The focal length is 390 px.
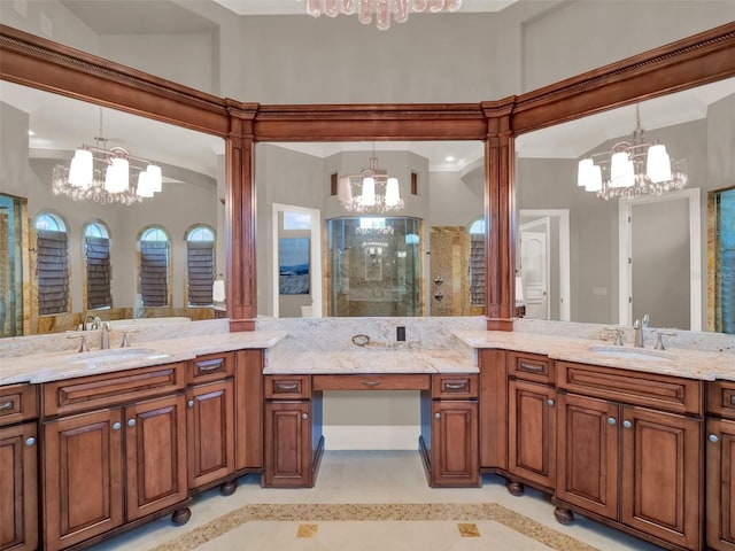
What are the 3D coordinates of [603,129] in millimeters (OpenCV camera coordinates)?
(1645, -1020, 2740)

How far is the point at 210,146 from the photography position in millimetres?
3033

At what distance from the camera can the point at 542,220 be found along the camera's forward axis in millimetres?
3006

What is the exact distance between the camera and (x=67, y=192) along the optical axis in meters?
2.45

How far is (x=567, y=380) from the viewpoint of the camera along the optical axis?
7.25 feet

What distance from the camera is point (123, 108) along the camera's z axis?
2643 millimetres

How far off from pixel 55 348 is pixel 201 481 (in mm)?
1179

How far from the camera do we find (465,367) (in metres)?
2.57

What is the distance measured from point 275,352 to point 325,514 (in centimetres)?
104

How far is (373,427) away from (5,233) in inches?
107

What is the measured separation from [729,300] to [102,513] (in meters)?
3.56

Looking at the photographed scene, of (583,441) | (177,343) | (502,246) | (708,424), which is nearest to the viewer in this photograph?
(708,424)

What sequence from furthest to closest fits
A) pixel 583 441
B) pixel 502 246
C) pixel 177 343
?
pixel 502 246 > pixel 177 343 > pixel 583 441

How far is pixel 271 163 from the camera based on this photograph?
10.4 feet

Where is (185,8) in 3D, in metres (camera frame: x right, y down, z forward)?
(-1.38, -2.02, 2.97)

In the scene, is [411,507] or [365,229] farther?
[365,229]

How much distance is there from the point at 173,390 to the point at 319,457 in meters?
1.28

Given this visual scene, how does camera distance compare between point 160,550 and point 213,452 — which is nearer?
point 160,550

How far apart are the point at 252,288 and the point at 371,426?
1463mm

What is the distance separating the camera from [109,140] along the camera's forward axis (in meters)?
2.63

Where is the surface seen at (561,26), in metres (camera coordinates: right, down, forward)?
(1.46, -1.87, 2.96)

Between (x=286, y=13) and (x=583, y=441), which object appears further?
(x=286, y=13)

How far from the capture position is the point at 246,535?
2.14 metres
